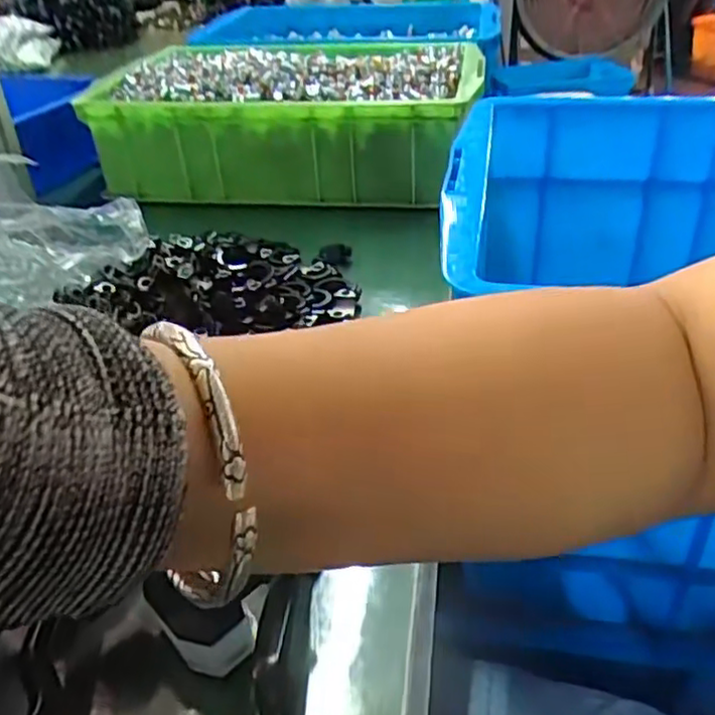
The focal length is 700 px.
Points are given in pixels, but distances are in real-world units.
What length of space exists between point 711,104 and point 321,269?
14.94 inches

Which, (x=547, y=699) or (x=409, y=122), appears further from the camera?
(x=409, y=122)

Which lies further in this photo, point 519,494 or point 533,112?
point 533,112

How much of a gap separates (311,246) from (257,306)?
20.8 centimetres

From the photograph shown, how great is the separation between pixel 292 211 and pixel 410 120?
0.156 meters

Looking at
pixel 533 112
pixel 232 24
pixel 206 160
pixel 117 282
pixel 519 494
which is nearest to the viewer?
pixel 519 494

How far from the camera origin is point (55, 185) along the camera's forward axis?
0.825m

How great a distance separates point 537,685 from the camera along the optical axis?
18.68 inches

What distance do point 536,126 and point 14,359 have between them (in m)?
0.598

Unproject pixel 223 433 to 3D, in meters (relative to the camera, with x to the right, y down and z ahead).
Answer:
(-0.027, 0.015, 0.142)

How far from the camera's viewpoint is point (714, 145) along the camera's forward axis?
64.5 cm

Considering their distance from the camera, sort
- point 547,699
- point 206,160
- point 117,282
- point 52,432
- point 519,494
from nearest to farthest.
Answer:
1. point 52,432
2. point 519,494
3. point 547,699
4. point 117,282
5. point 206,160

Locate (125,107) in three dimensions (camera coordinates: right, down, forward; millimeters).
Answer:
(-227, -245, 684)

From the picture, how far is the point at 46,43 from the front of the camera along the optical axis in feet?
3.887

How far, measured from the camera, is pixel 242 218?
2.377 feet

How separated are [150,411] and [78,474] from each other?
0.019 meters

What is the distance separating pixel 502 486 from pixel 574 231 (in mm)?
554

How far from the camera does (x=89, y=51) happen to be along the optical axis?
127.3 cm

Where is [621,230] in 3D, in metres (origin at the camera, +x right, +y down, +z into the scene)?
(0.266, -0.128, 0.704)

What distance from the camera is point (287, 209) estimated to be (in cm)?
73.0

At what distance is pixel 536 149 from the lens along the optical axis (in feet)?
2.116

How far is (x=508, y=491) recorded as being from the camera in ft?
0.691

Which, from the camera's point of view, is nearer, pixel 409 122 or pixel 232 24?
pixel 409 122
